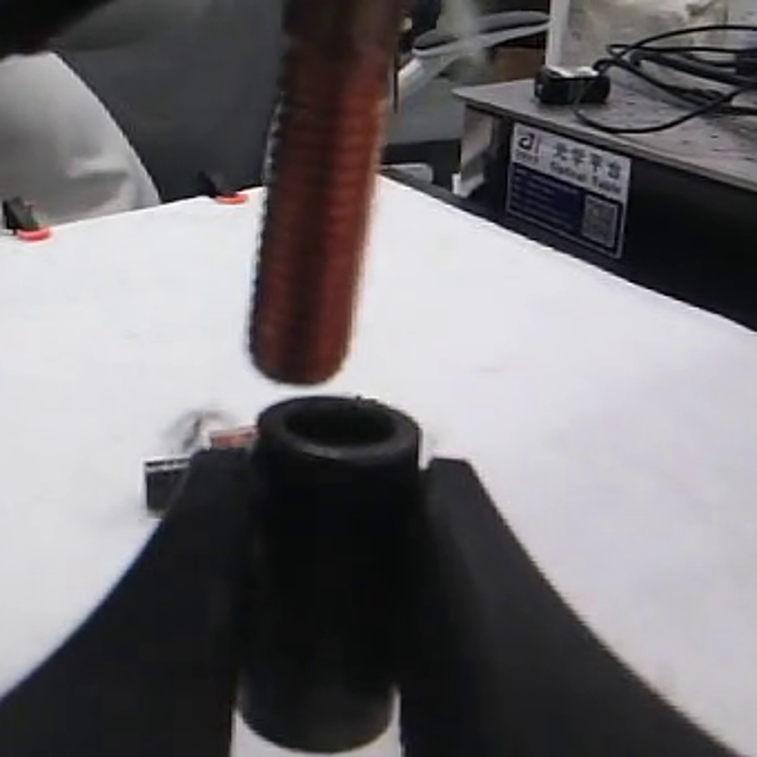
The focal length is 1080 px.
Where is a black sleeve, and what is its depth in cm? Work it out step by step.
Location: (328, 571)
Endpoints: (325, 754), (337, 398)
Size in the image = √((337 - 325)² + (754 - 398)²) = 356 px
Actual size ≈ 3.5 cm
Distance from the camera = focal length · actual size / size in the image = 1080 · 3.5 / 356 = 10.6 cm
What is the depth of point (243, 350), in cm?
55.1
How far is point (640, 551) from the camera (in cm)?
39.4
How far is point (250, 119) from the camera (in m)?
1.227
